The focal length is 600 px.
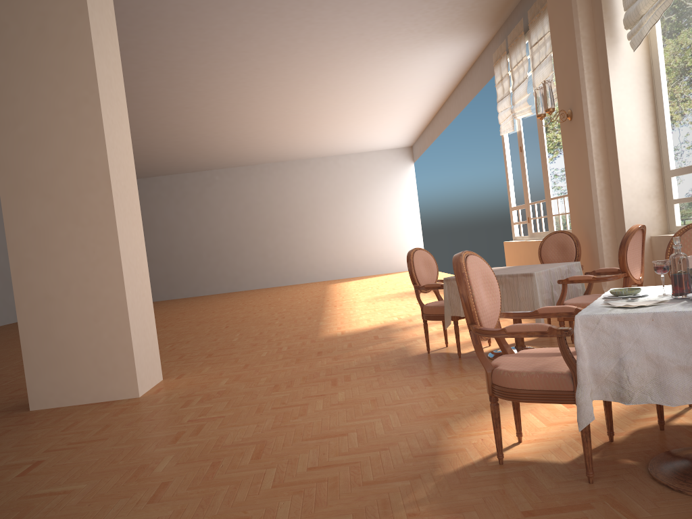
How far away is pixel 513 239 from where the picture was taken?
925 cm

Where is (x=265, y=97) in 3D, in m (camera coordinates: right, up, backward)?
(-1.51, 3.20, -11.34)

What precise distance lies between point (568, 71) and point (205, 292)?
51.8ft

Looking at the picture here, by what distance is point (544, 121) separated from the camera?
743 cm

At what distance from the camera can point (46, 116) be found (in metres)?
4.79

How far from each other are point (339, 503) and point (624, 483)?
1.09m

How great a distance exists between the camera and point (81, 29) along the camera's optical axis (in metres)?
4.78

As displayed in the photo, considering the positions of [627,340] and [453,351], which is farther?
[453,351]

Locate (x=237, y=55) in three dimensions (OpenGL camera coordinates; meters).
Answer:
(-1.59, 3.11, -8.79)

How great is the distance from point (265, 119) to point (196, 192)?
702 cm

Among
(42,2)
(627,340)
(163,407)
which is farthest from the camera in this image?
(42,2)

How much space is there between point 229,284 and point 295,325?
11.4 m

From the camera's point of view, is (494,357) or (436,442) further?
(494,357)

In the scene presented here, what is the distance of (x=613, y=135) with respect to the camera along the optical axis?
195 inches

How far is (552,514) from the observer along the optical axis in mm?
2090

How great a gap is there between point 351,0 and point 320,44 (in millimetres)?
1493

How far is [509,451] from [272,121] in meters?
11.7

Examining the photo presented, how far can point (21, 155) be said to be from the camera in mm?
4798

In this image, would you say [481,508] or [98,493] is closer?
[481,508]

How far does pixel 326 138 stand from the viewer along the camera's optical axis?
1631 cm

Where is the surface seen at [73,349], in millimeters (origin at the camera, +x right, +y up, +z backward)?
(-2209, -666, -4855)

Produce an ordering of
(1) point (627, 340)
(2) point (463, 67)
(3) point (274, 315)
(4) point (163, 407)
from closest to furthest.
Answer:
(1) point (627, 340) → (4) point (163, 407) → (3) point (274, 315) → (2) point (463, 67)

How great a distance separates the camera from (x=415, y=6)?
777 centimetres
